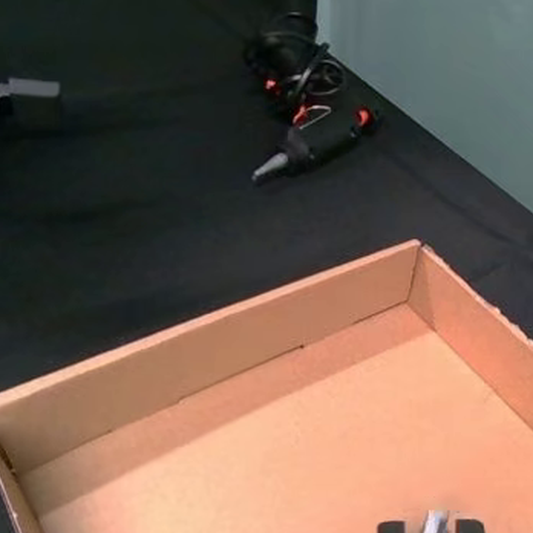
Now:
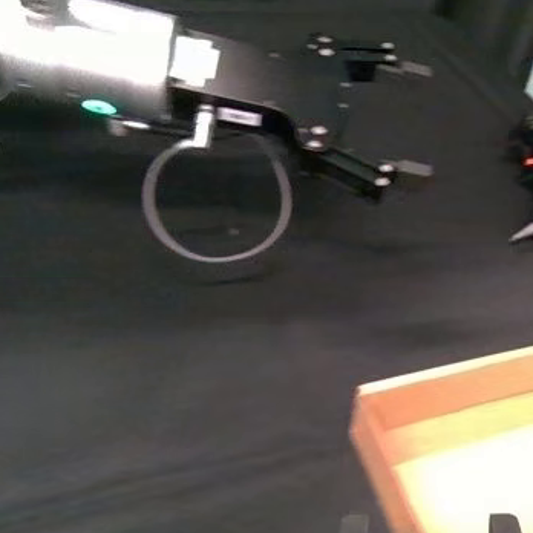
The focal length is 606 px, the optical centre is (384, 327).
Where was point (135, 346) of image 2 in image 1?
out of view
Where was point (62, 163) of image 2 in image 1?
out of view
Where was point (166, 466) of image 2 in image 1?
out of view
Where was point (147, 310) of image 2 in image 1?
out of view
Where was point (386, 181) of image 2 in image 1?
out of view
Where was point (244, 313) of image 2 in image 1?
out of view
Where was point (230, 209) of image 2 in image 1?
out of view
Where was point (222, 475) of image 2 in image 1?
out of view
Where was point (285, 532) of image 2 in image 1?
out of view
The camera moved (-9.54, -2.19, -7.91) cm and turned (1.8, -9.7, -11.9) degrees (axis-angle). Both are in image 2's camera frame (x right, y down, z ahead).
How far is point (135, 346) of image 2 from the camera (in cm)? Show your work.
In image 1: out of view, so can't triangulate
Depth ~ 34.1 cm
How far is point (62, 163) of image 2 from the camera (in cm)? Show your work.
In image 1: out of view, so can't triangulate
Depth ~ 43.6 cm
